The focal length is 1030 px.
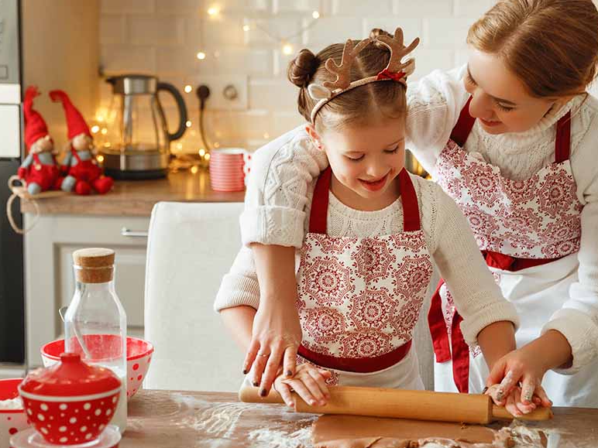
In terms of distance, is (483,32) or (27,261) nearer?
(483,32)

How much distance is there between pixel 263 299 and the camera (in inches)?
62.7

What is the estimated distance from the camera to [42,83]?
3178 millimetres

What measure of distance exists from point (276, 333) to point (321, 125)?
0.33 m

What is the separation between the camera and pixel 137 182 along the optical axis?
3.25m

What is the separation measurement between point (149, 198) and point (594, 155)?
1486mm

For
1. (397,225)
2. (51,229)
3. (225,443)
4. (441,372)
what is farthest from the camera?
(51,229)

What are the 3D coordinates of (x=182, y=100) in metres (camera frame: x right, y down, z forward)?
(-0.37, -0.39, 3.31)

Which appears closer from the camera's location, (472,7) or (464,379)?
(464,379)

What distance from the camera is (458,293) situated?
1666mm

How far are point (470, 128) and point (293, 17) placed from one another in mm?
1722

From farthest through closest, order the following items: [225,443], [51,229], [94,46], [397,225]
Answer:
[94,46]
[51,229]
[397,225]
[225,443]

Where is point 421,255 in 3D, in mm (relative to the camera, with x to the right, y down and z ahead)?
(199, 52, 1674)

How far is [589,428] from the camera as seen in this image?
55.9 inches

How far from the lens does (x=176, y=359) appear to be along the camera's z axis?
200cm

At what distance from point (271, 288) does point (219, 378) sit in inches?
18.7

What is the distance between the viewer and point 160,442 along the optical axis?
1.38 meters

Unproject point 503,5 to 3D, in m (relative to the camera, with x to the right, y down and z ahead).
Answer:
(0.32, -0.34, 1.59)

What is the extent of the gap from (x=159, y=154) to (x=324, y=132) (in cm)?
178

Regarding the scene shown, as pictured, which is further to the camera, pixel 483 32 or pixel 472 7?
pixel 472 7

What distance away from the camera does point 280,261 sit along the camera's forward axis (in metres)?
1.62

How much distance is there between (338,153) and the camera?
1560 millimetres

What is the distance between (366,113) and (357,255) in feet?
0.83
